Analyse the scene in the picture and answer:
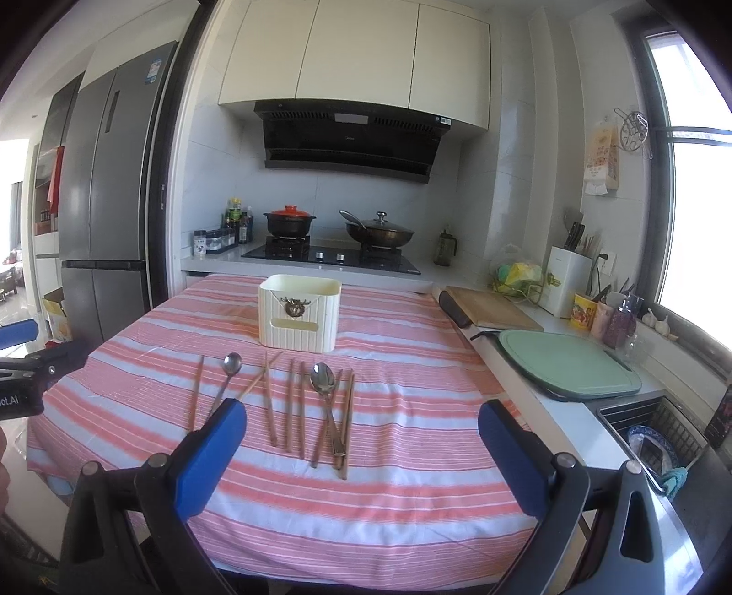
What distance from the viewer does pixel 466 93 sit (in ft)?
3.00

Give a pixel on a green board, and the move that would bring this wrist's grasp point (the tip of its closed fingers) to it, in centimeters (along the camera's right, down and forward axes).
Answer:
[567, 364], offset (43.4, 6.4, 34.0)

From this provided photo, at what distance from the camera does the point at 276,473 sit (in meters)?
0.28

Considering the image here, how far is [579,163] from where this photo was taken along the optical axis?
759 mm

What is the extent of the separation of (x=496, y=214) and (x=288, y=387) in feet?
3.44

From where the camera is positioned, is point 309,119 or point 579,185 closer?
point 579,185

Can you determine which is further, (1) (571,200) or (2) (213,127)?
(2) (213,127)

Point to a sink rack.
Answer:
(689, 440)

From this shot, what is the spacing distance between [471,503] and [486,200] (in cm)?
115.6

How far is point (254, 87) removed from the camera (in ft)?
2.89

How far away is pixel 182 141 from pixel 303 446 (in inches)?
44.01

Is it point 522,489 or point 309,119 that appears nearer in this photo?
point 522,489

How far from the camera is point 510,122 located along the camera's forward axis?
86.5 cm

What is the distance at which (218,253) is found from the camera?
110.0cm

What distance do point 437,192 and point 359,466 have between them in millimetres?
1500

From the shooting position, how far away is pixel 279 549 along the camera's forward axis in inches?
7.85

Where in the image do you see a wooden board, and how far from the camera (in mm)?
(490, 309), 735 mm

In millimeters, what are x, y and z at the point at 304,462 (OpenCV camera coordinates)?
(-69, 178, 308)

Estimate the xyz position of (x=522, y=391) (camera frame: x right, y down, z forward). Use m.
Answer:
(0.278, 0.129, 0.416)

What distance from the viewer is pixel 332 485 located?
0.28 m
